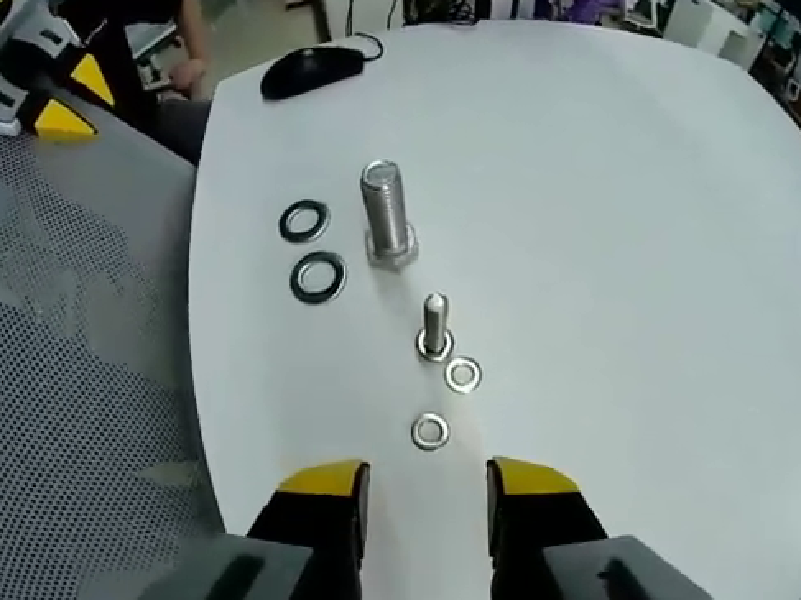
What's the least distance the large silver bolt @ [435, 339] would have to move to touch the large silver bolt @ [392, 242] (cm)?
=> 3.8 cm.
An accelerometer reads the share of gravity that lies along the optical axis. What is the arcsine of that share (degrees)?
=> 65 deg.
